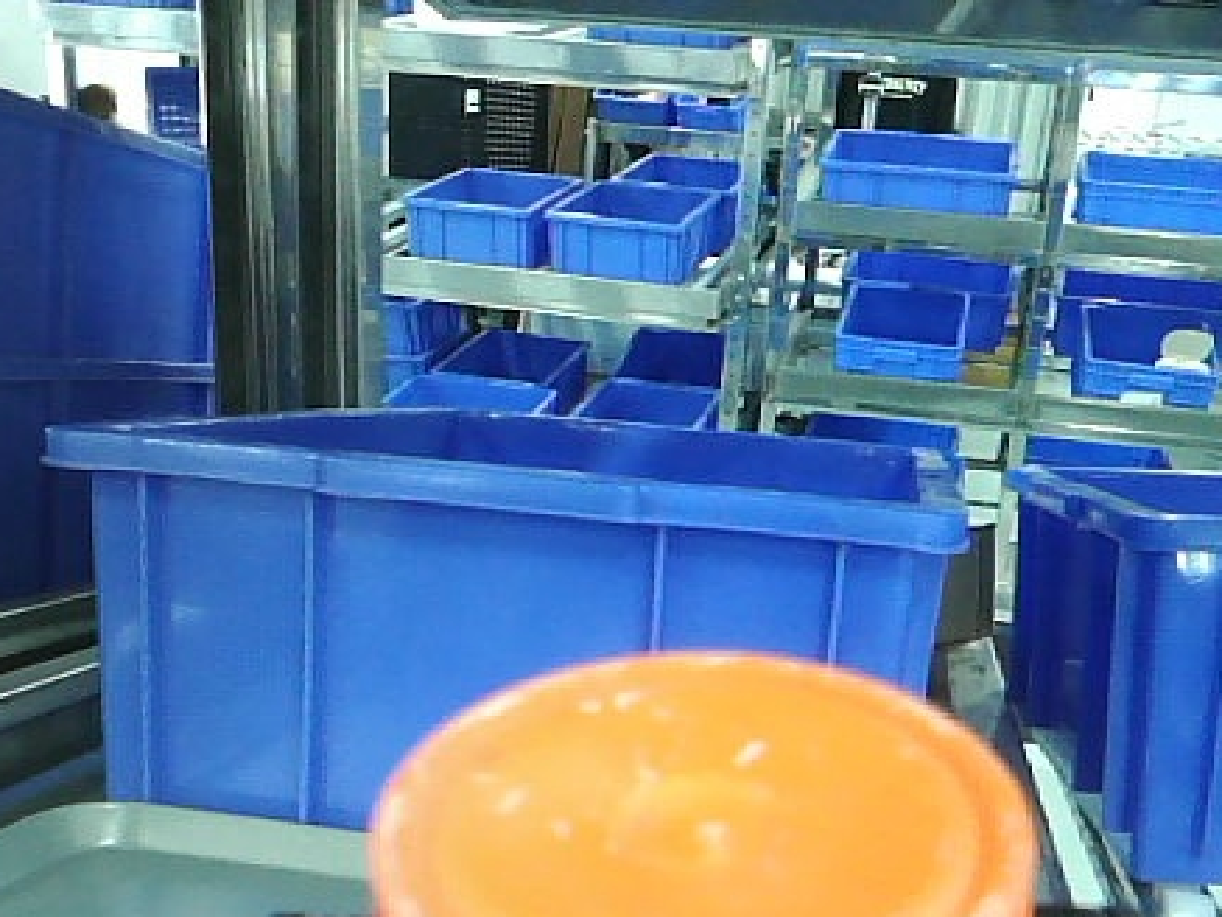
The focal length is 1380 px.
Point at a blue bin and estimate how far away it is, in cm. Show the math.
Position in the image: (289, 641)
Edges: (102, 634), (942, 579)
Apparent span = sqrt((942 - 102)^2 + (634 - 579)^2) = 842 px
Real span ≈ 33.8 cm
Depth = focal length * real span / apparent span = 1380 * 33.8 / 842 = 55.4 cm
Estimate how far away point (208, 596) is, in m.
0.556
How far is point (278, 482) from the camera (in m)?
0.532
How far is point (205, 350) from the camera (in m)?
1.100
